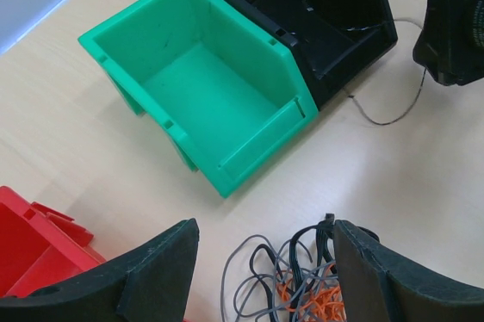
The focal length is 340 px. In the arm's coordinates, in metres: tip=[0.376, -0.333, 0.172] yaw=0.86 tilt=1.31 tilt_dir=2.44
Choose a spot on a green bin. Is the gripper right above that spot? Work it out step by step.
Green bin: at (207, 89)
Spot straight below the gripper: (278, 278)
Error right in the picture ~ -0.074 m
Error up in the picture ~ 0.196 m
Picture right, in the arm's axes = (cos(yaw), sin(yaw)) = (cos(0.86), sin(0.86)) = (0.652, 0.758)
Picture up, in the arm's axes = (-sin(yaw), cos(yaw)) = (-0.758, 0.652)
Move = error right * picture right + error up * picture up = -0.074 * (0.652, 0.758) + 0.196 * (-0.758, 0.652) = (-0.197, 0.072) m
New position = tip + move = (0.376, -0.333) + (-0.197, 0.072) = (0.179, -0.261) m
Length of the move = sqrt((-0.197)**2 + 0.072**2) = 0.210 m
Lined up (within 0.02 m)? 0.210 >= 0.02, so no
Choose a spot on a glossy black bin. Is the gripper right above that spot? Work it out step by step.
Glossy black bin: at (344, 29)
Spot straight below the gripper: (278, 278)
Error right in the picture ~ 0.077 m
Error up in the picture ~ 0.267 m
Picture right, in the arm's axes = (cos(yaw), sin(yaw)) = (cos(0.86), sin(0.86)) = (0.652, 0.758)
Picture up, in the arm's axes = (-sin(yaw), cos(yaw)) = (-0.758, 0.652)
Move = error right * picture right + error up * picture up = 0.077 * (0.652, 0.758) + 0.267 * (-0.758, 0.652) = (-0.152, 0.232) m
New position = tip + move = (0.376, -0.333) + (-0.152, 0.232) = (0.224, -0.101) m
Length of the move = sqrt((-0.152)**2 + 0.232**2) = 0.277 m
Lined up (within 0.02 m)? 0.277 >= 0.02, so no
